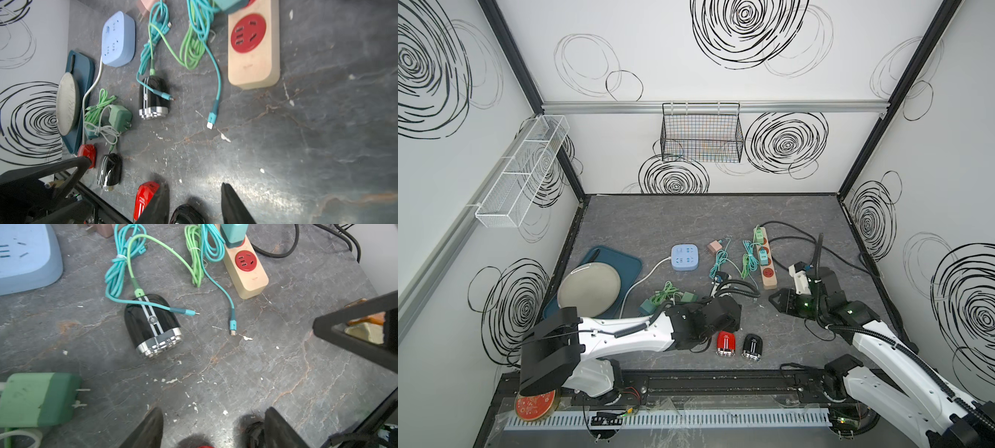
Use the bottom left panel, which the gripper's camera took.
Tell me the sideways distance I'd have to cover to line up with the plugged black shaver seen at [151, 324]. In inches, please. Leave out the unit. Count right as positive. -2.9
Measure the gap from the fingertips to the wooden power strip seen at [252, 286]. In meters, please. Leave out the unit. 0.193
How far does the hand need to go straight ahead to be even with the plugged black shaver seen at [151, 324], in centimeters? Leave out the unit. 9.9
